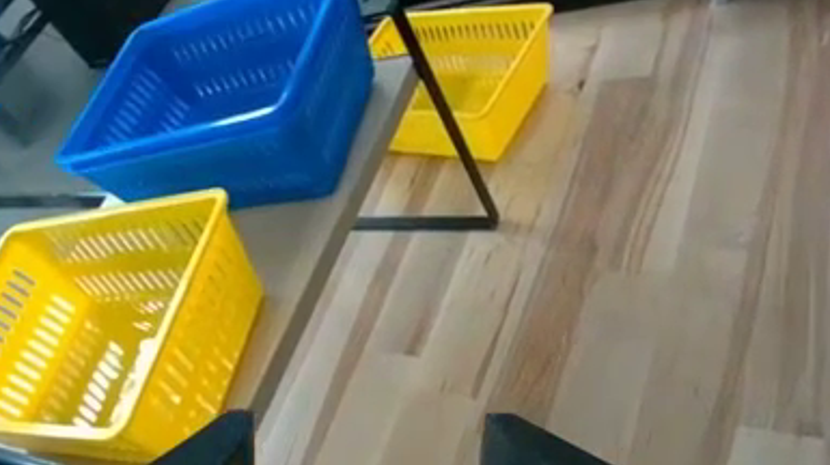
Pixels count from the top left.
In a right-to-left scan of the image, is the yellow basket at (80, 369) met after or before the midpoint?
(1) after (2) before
(1) after
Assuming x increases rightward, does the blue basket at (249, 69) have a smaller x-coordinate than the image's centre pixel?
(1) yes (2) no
(1) yes
